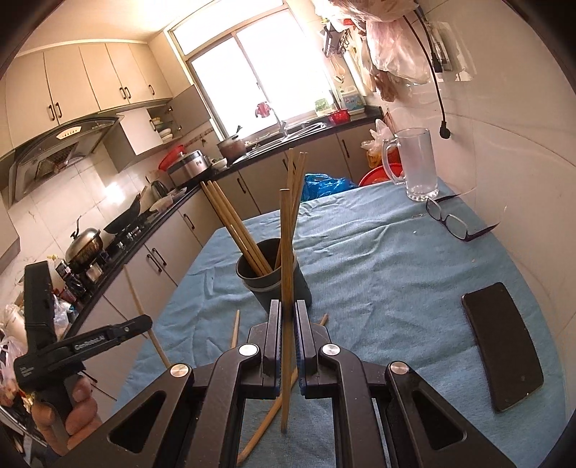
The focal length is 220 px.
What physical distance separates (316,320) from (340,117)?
142.7cm

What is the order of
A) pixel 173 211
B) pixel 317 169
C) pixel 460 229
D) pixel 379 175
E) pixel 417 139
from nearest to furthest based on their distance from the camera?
pixel 460 229 < pixel 417 139 < pixel 379 175 < pixel 173 211 < pixel 317 169

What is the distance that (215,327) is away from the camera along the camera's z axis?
36.5cm

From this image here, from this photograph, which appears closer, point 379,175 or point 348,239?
point 348,239

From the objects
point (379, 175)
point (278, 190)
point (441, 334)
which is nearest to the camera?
point (441, 334)

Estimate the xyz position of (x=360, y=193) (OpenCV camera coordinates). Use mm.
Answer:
(202, -146, 543)

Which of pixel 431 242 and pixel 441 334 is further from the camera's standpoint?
pixel 431 242

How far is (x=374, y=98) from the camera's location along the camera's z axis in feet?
3.634

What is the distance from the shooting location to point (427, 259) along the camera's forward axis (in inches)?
11.50

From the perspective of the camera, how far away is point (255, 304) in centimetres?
37.4

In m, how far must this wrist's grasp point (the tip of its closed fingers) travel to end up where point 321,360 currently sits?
0.056

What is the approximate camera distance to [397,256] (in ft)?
1.068

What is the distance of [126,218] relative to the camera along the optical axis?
1.141 metres

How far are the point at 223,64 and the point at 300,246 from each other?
83.39 inches

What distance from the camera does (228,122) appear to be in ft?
6.146

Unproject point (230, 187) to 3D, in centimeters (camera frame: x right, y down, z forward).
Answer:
(-40.2, -47.0, 160.4)

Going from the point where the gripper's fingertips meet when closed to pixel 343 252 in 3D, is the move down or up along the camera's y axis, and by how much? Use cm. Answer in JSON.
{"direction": "up", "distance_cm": 2.9}

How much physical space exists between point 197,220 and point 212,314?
128.0cm

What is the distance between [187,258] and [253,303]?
1.130 meters

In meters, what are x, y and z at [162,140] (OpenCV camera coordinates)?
(-1.109, -0.990, 1.632)

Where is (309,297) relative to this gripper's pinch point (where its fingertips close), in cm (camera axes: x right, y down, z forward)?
(3.7, 3.5, 19.4)

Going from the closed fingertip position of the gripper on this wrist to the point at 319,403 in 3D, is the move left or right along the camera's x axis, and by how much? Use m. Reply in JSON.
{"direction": "right", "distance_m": 0.038}

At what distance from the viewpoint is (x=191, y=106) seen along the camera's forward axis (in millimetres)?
1679

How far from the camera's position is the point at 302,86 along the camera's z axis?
157.0 cm

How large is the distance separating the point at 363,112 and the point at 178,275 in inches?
66.38

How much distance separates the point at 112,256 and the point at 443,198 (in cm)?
148.3

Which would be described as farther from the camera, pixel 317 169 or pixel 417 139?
pixel 317 169
